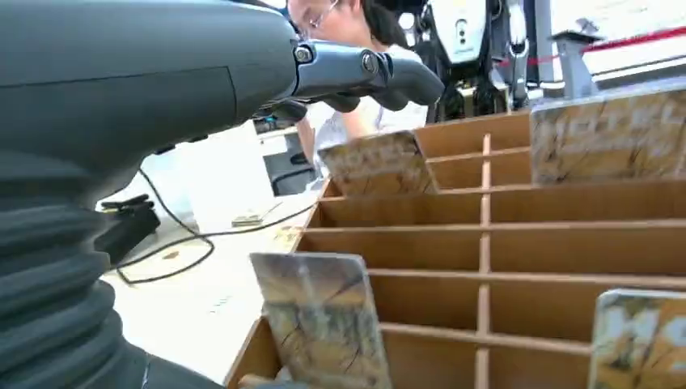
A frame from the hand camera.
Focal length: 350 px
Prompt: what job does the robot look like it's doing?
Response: it looks like it's sorting or handling cards in a wooden tray with slots.

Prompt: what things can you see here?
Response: there's a dark robot hand, a divided wooden tray with some printed cards in it, a pale table with a black cable, a person with glasses and some robot-like equipment in the back.

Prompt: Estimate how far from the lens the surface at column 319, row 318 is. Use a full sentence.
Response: The scene depth at the surface at column 319, row 318 is 13.6 centimetres.

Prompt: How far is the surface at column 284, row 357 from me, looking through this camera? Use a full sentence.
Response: The scene depth at the surface at column 284, row 357 is 15.5 centimetres.

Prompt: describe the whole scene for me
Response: a dark robot hand reaches over a wooden tray split into compartments, with several printed cards standing in it. a pale table with a black cable on it is off to the left. a person with glasses and dark hair is behind the tray, near some robot-like equipment.

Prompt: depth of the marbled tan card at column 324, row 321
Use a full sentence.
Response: The marbled tan card at column 324, row 321 appears at a camera distance of 13.6 centimetres.

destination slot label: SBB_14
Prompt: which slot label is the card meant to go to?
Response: SBB_14

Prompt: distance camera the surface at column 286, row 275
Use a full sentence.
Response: The surface at column 286, row 275 has a depth from the camera of 13.6 centimetres.

